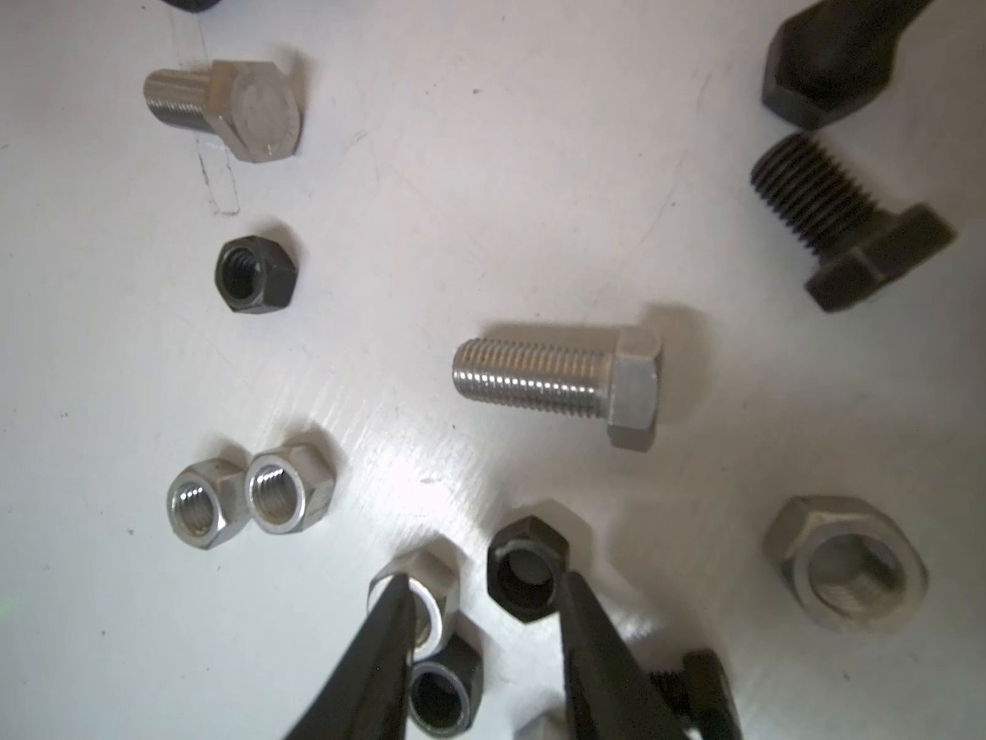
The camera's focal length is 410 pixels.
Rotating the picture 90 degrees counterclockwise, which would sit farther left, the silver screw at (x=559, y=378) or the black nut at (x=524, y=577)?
the silver screw
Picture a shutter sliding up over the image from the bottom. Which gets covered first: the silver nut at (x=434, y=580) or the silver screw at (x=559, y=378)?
the silver nut
